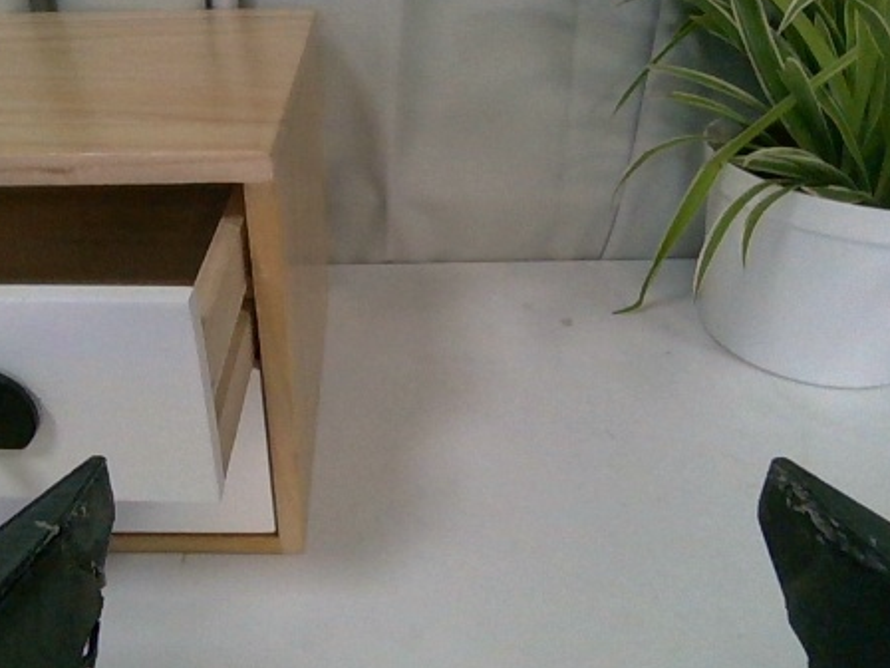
| range to the drawer seen at (106, 319) (millimeters) | 225 |
| L/R of the drawer seen at (106, 319) w.r.t. gripper | left |
